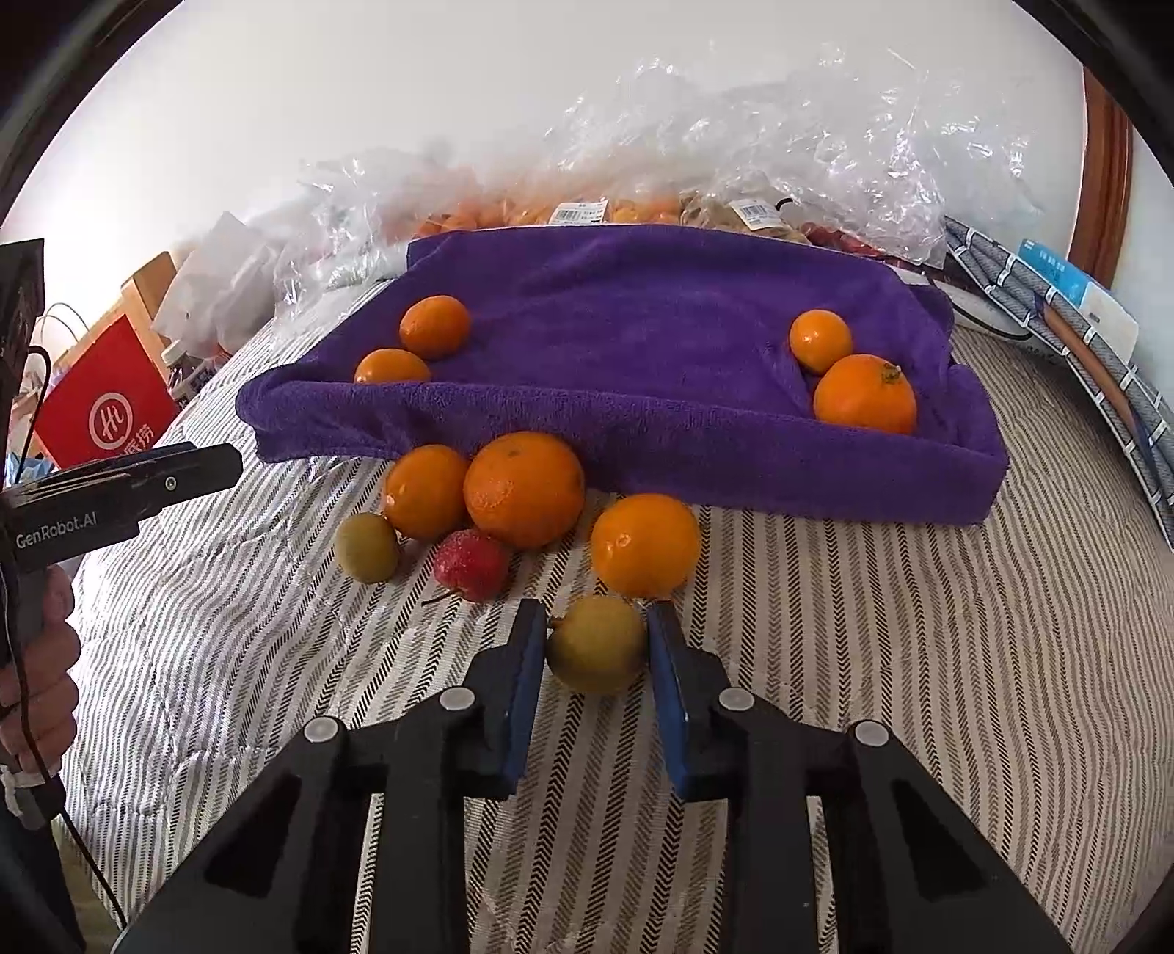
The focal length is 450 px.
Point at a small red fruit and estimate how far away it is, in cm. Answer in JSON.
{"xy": [470, 564], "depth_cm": 13.3}
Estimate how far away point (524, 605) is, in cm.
11.3
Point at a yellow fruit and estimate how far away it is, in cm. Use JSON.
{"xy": [646, 541], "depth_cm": 12.7}
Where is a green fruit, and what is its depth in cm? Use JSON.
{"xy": [596, 650], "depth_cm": 10.8}
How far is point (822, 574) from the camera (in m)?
0.140
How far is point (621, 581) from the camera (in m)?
0.130
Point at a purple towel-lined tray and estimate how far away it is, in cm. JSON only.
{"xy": [637, 343], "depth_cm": 23.1}
